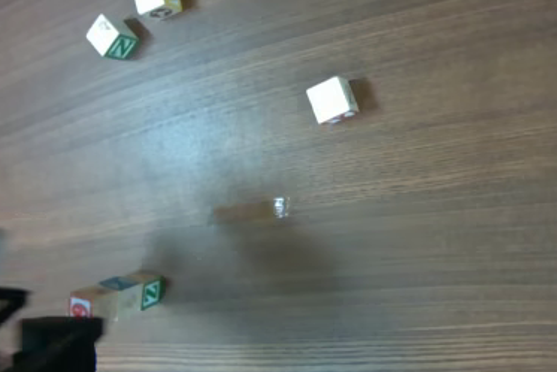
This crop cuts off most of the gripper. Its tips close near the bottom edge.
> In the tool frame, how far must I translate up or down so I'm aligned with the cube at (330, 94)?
0.029 m down
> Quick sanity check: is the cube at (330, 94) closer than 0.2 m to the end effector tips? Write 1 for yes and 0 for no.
0
